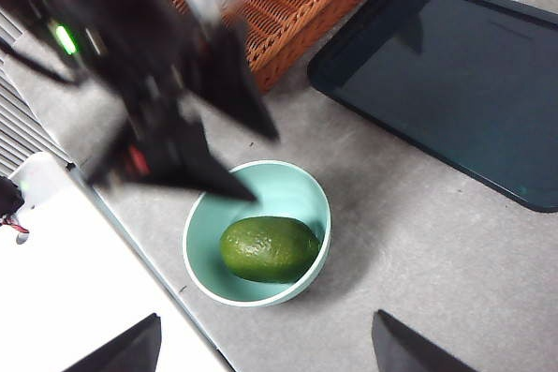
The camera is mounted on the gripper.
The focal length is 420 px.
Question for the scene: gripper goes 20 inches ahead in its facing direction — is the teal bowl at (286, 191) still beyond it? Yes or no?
No
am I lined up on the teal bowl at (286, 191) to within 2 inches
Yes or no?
Yes
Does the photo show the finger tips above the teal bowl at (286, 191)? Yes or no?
No
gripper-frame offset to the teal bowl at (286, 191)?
Right: 0.7 inches / down: 1.3 inches / forward: 9.4 inches
